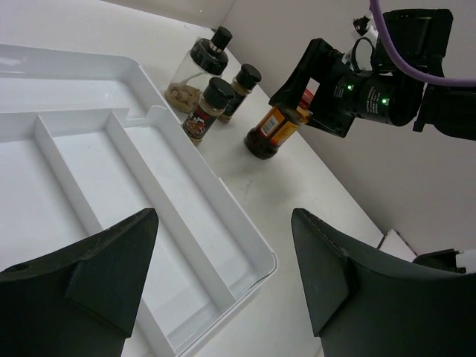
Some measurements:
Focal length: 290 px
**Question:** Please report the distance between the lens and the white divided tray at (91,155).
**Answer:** It's 33.0cm away.

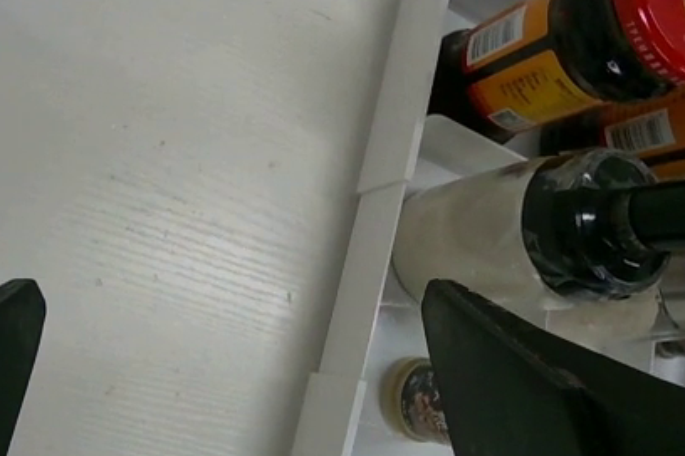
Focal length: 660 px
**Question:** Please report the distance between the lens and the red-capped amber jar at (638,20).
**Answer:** It's 23.1cm away.

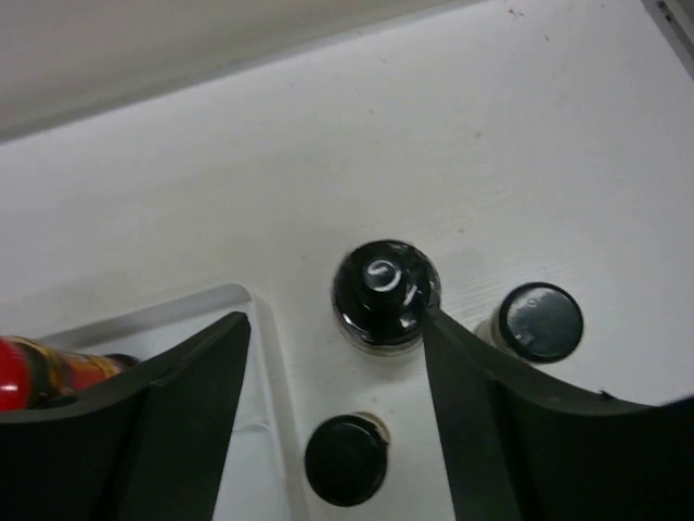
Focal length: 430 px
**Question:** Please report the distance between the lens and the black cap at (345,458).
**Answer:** It's 20.2cm away.

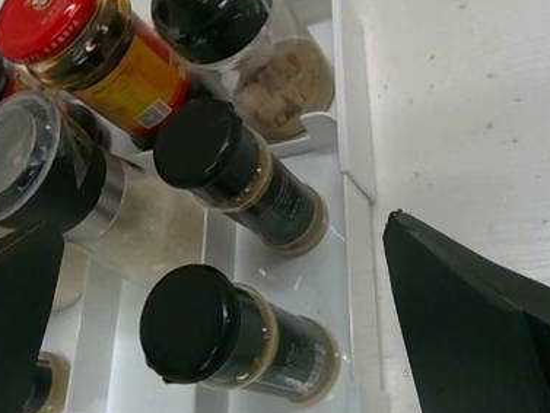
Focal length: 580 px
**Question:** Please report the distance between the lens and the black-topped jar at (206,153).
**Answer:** It's 22.7cm away.

